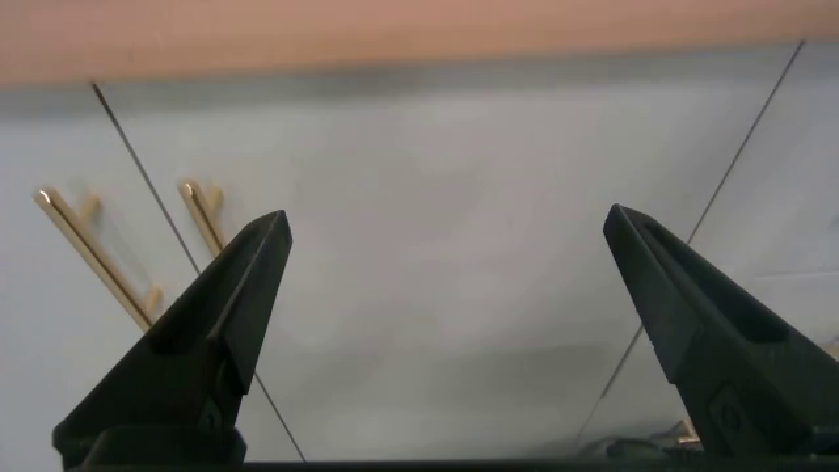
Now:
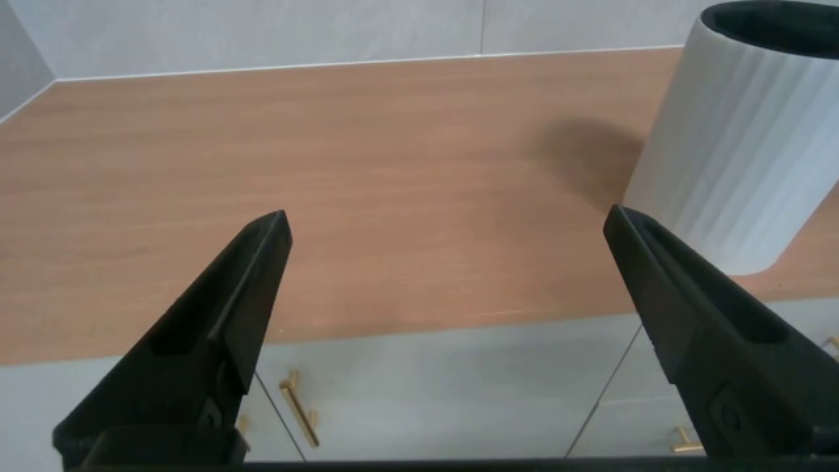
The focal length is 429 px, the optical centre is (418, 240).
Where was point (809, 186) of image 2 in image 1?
out of view
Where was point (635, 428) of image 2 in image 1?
hidden
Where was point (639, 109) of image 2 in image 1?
out of view
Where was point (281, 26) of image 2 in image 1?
out of view
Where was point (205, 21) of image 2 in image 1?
out of view
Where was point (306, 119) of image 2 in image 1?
out of view
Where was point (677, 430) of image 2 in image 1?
hidden
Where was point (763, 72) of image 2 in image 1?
out of view
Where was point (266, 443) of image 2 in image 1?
hidden
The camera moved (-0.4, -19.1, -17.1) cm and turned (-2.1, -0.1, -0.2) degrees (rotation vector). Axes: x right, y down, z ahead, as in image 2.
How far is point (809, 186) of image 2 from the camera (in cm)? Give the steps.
Match in image 1: out of view, so can't triangulate
Depth by eye ≈ 32.7 cm
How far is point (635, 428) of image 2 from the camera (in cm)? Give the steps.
Match in image 1: hidden, so can't triangulate
Depth by eye ≈ 66.5 cm
